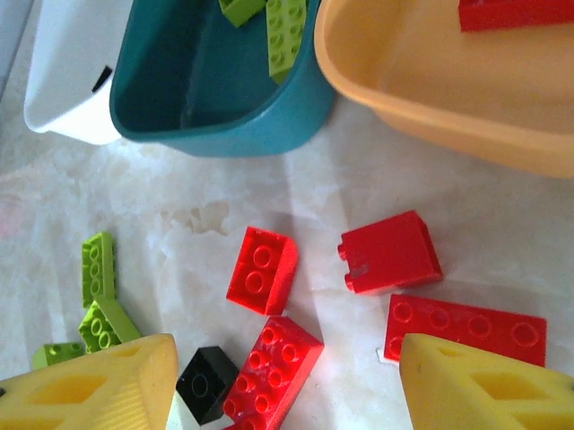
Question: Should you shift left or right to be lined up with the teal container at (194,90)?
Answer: left

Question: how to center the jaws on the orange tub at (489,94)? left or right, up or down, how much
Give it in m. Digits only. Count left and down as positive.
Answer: (-0.107, -0.051)

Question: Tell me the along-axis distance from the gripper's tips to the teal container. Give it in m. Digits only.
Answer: 0.254

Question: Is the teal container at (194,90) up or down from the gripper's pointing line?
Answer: up

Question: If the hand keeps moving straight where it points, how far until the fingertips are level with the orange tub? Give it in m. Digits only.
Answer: 0.127

